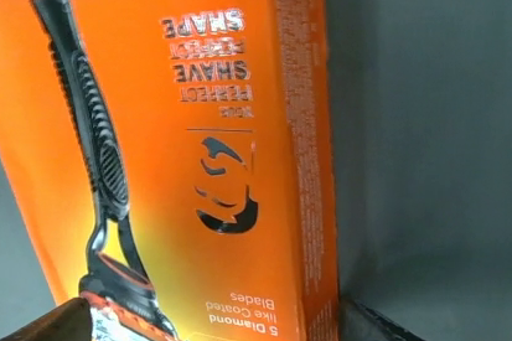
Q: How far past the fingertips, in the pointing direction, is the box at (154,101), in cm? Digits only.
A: 2.0
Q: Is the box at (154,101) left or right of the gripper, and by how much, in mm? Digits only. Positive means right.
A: -13
